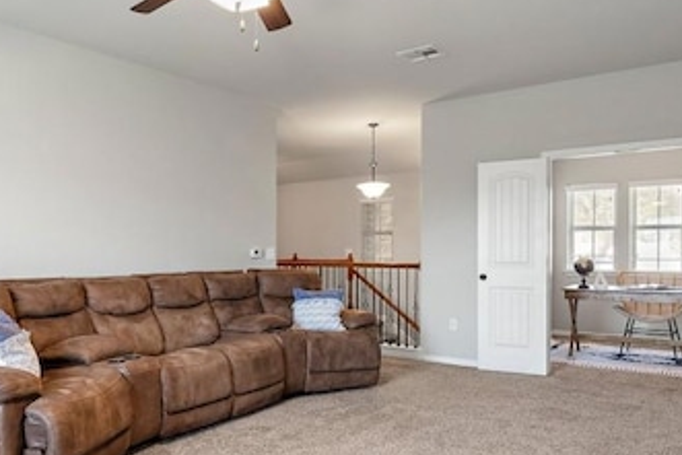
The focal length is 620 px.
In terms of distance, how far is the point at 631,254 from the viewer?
8.99 m

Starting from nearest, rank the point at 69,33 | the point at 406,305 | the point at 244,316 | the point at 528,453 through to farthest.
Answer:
the point at 528,453 < the point at 69,33 < the point at 244,316 < the point at 406,305

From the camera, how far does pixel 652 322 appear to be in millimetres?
8938

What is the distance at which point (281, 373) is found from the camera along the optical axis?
14.6 ft

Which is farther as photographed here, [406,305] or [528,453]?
[406,305]

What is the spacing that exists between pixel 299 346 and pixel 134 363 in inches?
61.9

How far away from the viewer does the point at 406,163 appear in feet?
33.9

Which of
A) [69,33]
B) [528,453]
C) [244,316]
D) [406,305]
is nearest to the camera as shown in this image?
[528,453]

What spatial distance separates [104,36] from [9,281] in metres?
1.89

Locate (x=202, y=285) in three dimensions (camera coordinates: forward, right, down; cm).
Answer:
(484, -112, 47)

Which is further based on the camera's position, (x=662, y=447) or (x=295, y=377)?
(x=295, y=377)

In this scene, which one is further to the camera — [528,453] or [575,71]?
[575,71]

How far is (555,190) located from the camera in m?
9.45

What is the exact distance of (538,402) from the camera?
4845 millimetres

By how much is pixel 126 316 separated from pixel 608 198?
721cm

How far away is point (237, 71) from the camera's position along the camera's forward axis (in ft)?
17.4

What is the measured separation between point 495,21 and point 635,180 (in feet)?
17.6

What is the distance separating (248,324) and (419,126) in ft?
13.0

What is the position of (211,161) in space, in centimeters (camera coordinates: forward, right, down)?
(575, -125, -62)

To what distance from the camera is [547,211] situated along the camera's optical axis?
236 inches

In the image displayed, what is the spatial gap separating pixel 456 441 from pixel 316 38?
9.44 ft

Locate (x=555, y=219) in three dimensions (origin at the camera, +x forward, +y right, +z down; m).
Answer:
(9.47, 2.94, -0.09)

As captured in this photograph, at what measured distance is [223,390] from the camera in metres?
3.85
